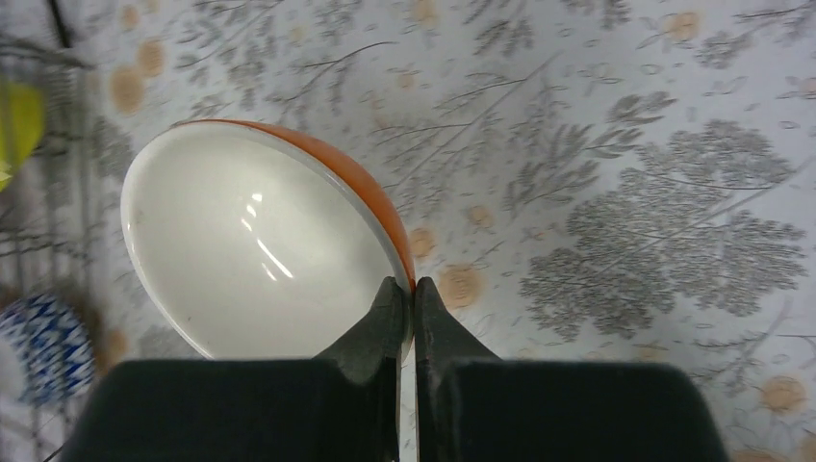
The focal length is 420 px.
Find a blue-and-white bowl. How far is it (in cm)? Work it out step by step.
Pixel: (46, 353)
Endpoints: (47, 295), (47, 403)
Size in pixels = 403 - 295 = 108 px
Actual size ≈ 10.1 cm
Distance from the camera = focal length * actual size / size in pixels = 420 * 10.1 / 108 = 39.3 cm
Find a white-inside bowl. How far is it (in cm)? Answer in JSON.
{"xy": [262, 249], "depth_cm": 18.0}
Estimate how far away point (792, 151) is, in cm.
20.5
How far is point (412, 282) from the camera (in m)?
0.133
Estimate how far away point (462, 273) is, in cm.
27.8
